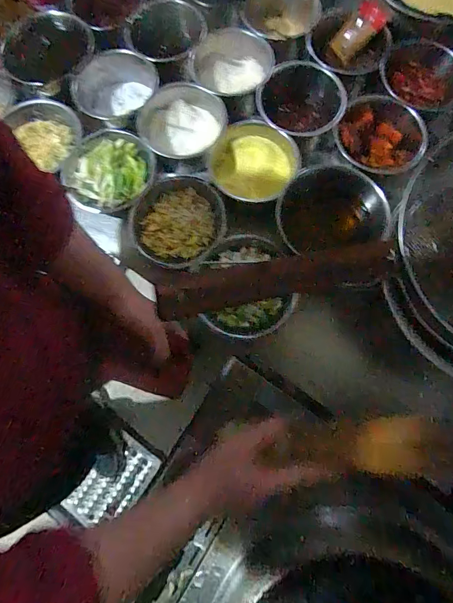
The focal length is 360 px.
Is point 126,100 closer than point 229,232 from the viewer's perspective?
No

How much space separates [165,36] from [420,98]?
543 millimetres

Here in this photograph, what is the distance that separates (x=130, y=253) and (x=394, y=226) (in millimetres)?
441

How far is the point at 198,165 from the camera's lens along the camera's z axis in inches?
25.66

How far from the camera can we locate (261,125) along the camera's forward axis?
0.583 meters

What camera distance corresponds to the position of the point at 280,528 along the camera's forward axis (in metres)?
0.629

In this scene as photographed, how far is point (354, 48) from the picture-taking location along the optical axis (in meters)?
0.630

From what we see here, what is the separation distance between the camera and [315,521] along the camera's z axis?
631mm

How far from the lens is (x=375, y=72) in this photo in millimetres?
586

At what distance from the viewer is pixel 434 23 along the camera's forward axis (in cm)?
53.9

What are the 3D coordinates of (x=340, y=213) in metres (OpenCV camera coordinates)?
(0.188, -0.149, 0.565)

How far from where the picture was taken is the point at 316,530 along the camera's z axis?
62.6 cm

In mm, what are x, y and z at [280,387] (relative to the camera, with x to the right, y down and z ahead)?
(89, 130, 630)

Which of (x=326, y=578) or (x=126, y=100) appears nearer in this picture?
(x=326, y=578)

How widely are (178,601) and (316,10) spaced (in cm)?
104.4

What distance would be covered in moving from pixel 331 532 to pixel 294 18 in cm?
95.8

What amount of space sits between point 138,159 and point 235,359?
411 mm

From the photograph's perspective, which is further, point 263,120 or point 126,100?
point 126,100

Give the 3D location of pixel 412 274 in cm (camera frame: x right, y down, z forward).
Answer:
(28.1, -4.7, 53.5)

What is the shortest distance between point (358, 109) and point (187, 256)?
1.347 feet

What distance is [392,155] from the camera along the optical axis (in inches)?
23.73
